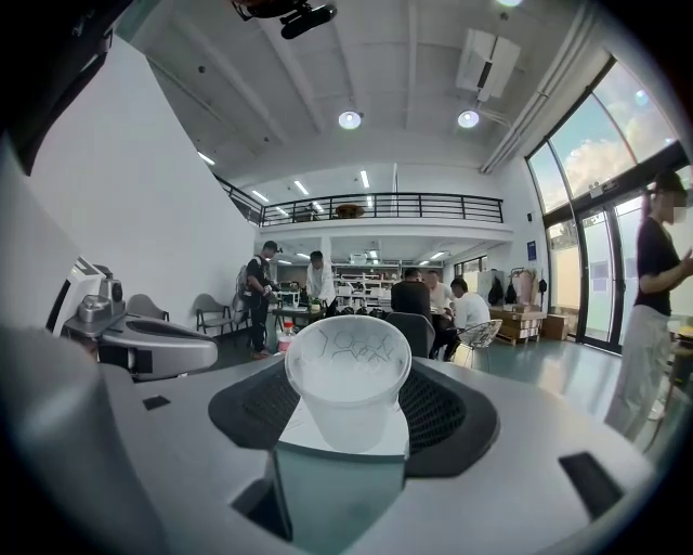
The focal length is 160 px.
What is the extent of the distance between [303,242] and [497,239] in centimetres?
560.4

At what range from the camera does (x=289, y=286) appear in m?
6.481

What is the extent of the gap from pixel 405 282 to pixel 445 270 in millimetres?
5714

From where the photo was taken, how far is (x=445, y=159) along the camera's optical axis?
3879 mm

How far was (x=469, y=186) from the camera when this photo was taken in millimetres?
3809

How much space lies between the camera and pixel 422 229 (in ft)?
12.782

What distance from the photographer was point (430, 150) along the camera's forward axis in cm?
386.5

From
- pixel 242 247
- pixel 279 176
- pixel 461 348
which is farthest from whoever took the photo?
pixel 279 176

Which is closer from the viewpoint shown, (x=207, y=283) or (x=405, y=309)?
(x=405, y=309)

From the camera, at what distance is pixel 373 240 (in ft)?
15.104

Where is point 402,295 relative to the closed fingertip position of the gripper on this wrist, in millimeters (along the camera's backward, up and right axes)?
(-1382, -125, 514)

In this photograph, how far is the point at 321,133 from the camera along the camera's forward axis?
13.141 ft

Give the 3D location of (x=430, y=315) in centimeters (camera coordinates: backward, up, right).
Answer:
(-137.0, -35.8, 74.3)

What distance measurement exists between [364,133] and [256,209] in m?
4.144

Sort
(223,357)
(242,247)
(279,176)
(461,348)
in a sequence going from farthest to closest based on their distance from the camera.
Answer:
1. (279,176)
2. (242,247)
3. (461,348)
4. (223,357)

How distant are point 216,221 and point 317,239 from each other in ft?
9.126

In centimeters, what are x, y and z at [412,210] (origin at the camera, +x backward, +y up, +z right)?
(-414.7, 180.2, 174.6)

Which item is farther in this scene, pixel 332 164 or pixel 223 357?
pixel 332 164

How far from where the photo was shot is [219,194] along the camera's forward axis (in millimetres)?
1981

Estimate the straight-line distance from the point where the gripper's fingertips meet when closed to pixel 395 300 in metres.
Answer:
1.533

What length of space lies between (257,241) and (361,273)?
3421 mm

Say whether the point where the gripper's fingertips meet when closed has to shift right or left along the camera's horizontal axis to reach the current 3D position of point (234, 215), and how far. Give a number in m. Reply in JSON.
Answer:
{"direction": "left", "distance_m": 1.946}

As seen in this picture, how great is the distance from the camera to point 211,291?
1997 millimetres

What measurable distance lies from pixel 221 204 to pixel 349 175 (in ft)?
13.577

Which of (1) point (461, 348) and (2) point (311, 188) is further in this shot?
(2) point (311, 188)

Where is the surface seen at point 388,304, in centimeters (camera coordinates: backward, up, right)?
(-229.1, -39.7, 57.2)

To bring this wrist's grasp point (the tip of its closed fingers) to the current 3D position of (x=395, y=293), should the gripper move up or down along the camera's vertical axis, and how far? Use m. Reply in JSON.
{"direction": "down", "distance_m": 0.112}
